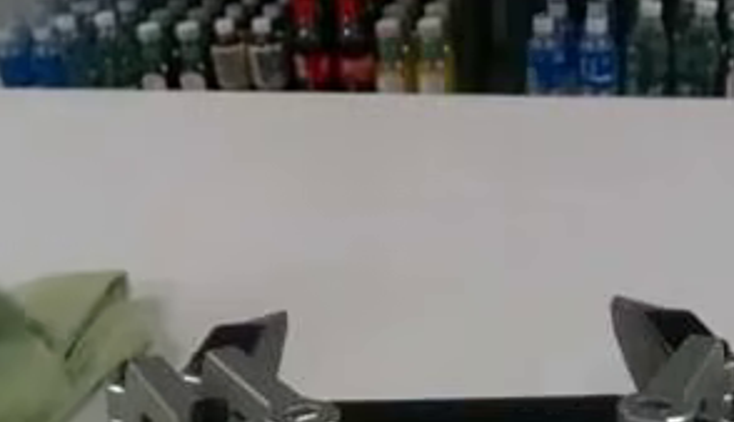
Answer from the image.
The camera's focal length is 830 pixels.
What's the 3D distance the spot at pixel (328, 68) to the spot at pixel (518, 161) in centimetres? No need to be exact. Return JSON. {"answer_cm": 92}
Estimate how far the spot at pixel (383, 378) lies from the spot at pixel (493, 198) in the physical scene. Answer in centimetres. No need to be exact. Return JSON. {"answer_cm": 14}
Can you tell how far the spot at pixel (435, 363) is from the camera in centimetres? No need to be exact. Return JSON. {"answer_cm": 37}
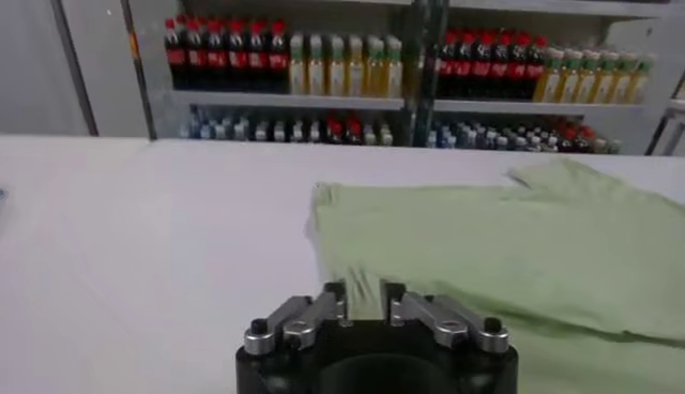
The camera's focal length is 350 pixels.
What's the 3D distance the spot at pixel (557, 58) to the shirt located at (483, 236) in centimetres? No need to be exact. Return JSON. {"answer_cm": 123}
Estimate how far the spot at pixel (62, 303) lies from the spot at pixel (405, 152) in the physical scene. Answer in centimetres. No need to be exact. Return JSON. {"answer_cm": 54}
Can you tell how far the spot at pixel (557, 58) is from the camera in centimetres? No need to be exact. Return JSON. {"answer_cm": 132}
